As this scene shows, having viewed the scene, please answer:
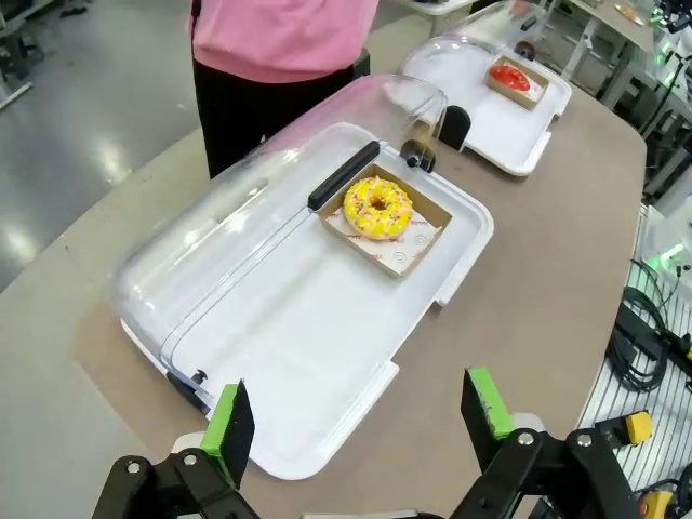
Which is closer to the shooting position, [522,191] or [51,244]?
[522,191]

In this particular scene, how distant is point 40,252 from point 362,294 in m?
1.72

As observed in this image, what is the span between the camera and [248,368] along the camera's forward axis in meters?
0.42

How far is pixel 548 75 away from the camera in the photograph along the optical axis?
801mm

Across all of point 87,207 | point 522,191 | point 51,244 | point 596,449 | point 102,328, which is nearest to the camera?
point 596,449

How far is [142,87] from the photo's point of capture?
6.607ft

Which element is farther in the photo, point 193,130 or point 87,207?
point 193,130

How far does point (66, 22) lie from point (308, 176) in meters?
4.05

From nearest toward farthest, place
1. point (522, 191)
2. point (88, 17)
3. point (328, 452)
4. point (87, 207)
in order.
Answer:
1. point (328, 452)
2. point (522, 191)
3. point (87, 207)
4. point (88, 17)

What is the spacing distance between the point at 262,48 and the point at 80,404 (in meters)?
1.34

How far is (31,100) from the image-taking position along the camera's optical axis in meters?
1.91

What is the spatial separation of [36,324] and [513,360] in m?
1.70

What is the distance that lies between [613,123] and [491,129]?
437mm

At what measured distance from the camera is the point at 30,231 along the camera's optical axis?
146.0cm

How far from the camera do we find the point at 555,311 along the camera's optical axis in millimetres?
512

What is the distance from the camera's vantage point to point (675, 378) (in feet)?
2.07

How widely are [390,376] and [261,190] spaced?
243mm

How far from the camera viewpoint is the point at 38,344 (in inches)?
47.87

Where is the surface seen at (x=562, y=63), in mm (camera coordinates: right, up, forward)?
(1771, 1642, 2555)

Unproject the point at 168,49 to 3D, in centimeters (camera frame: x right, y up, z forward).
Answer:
(-123.1, 149.1, 223.2)

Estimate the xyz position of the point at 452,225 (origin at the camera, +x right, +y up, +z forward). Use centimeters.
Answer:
(15.4, 5.6, 55.0)

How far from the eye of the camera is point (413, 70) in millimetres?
570

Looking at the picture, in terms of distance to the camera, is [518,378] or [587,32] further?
[587,32]
